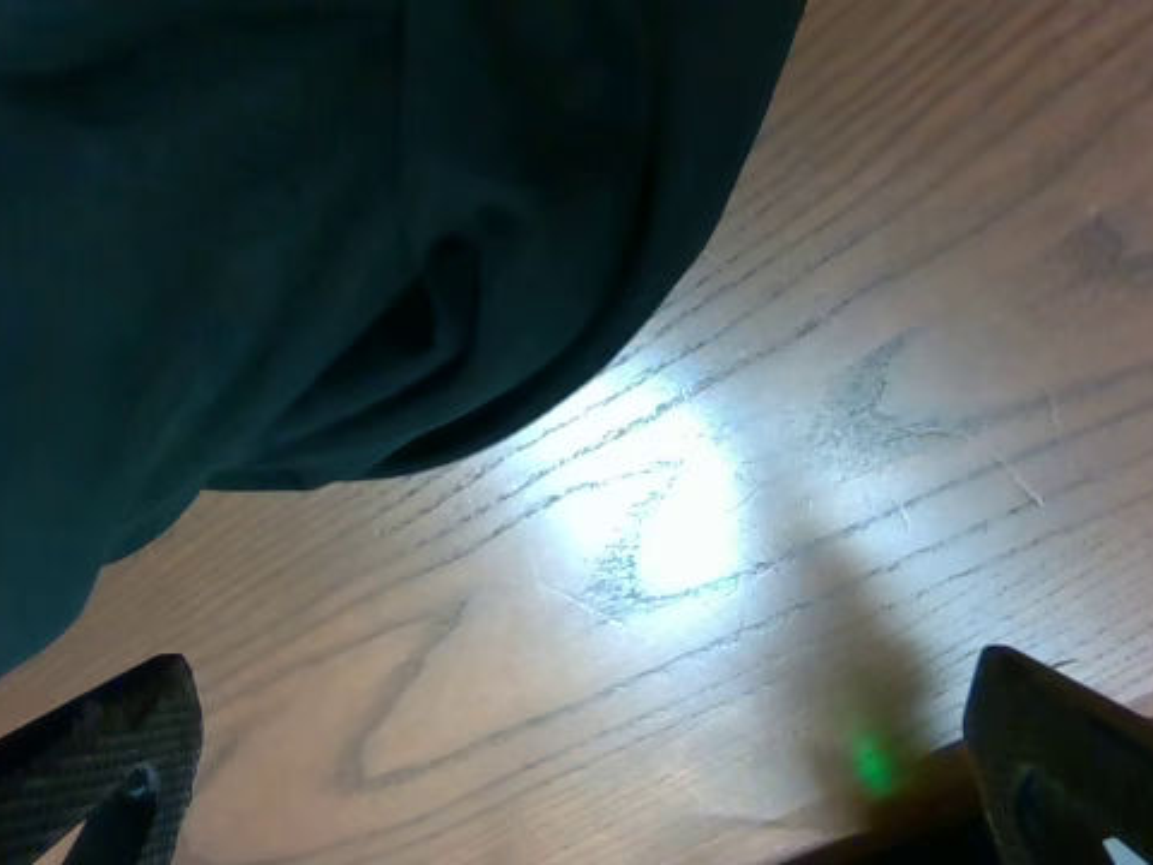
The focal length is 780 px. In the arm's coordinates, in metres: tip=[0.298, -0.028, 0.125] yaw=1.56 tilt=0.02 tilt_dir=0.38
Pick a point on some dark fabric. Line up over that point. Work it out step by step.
Dark fabric: pixel (255, 241)
Going straight down, the gripper lands at: (576, 349)
Gap right in the image ≈ -0.081 m
Gap up in the image ≈ 0.030 m
Image right, in the arm's axes = (cos(yaw), sin(yaw)) = (cos(1.56), sin(1.56)) = (0.011, 1.000)
Image up, in the arm's axes = (-sin(yaw), cos(yaw)) = (-1.000, 0.011)
Move = gap right · image right + gap up · image up = -0.081 · (0.011, 1.000) + 0.030 · (-1.000, 0.011) = (-0.031, -0.081) m
New position = tip + move = (0.298, -0.028) + (-0.031, -0.081) = (0.267, -0.109) m
Length of the move = √((-0.031)² + (-0.081)²) = 0.087 m
Already lined up (within 0.02 m)? 0.087 ≥ 0.02, so no
